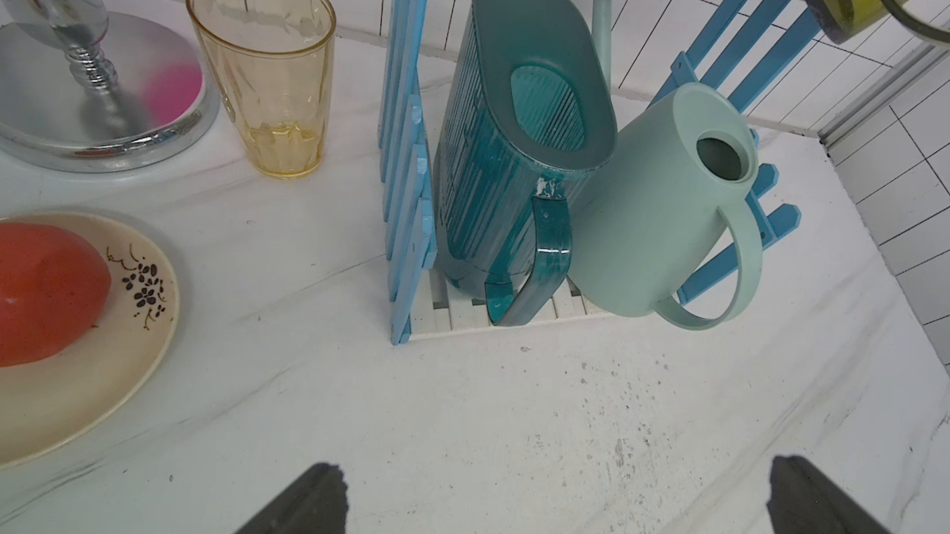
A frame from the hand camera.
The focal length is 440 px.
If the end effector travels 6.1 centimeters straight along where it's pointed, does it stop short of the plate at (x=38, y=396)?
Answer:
yes
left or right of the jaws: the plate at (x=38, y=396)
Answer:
left
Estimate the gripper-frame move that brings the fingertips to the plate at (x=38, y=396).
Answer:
29.3 centimeters to the left, 11.1 centimeters down, 12.6 centimeters forward
